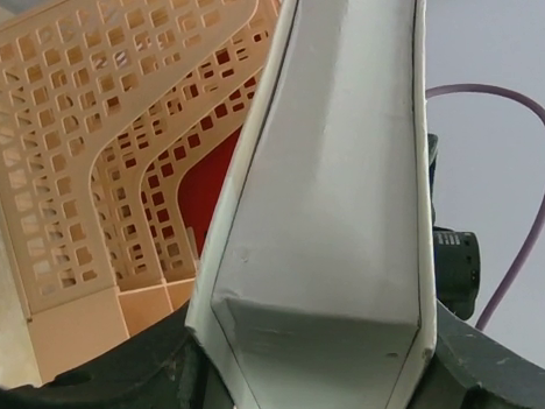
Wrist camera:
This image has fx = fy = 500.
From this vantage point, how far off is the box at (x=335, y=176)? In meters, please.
I'd estimate 0.104 m.

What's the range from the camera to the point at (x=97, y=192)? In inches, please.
Roughly 20.6 in.

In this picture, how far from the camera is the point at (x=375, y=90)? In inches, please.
It's about 4.7 in away.

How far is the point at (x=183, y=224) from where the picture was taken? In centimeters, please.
Somewhere near 58.5 cm.

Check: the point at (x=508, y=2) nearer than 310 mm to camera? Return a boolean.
False

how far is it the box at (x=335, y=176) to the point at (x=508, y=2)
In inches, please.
About 32.9 in, straight-line.

